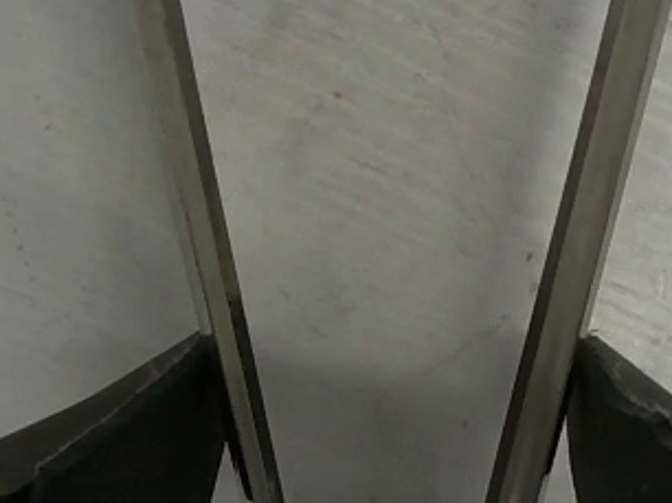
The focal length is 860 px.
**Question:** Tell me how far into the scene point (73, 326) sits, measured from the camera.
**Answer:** ~16 cm.

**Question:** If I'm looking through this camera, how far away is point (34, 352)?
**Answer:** ~16 cm.

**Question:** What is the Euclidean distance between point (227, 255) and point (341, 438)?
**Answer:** ~4 cm.

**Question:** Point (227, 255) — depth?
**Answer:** ~15 cm.

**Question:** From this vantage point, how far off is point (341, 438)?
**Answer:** ~16 cm.

